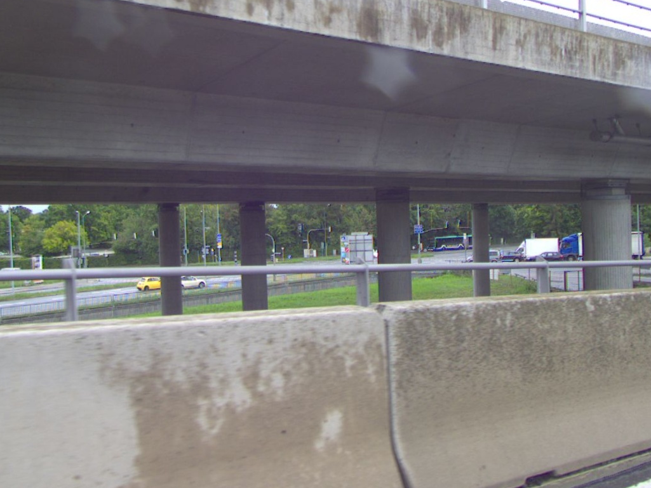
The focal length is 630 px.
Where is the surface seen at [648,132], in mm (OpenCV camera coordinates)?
(8563, -2898, 17882)

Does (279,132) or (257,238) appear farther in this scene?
(257,238)

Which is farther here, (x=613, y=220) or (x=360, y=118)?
(x=613, y=220)

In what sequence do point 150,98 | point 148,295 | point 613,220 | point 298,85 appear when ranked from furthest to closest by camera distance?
point 148,295 > point 613,220 > point 298,85 > point 150,98

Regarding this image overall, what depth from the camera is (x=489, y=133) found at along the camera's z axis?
46.3 ft

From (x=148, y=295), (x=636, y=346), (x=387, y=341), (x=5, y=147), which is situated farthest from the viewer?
(x=148, y=295)

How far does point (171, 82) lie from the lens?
30.0ft

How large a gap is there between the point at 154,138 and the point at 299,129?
107 inches

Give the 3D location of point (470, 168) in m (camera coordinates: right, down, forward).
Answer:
(3.13, -1.60, 14.18)

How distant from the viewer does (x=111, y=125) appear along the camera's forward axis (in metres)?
8.93

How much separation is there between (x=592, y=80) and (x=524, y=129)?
14.5 feet

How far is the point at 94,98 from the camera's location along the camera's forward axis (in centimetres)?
866

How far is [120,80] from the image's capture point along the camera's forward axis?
8.81 m

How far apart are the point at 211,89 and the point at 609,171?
12.0 meters

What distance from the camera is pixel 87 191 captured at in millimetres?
23608

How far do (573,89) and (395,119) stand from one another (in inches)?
123

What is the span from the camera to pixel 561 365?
4.23 metres

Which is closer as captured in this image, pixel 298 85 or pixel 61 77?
pixel 61 77

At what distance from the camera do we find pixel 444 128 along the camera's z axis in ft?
43.4

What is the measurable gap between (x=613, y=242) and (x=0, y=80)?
15.8 metres

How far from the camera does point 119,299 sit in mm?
57489

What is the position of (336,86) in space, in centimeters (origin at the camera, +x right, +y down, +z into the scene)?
(15, -248, 1029)

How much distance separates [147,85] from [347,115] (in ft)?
12.9
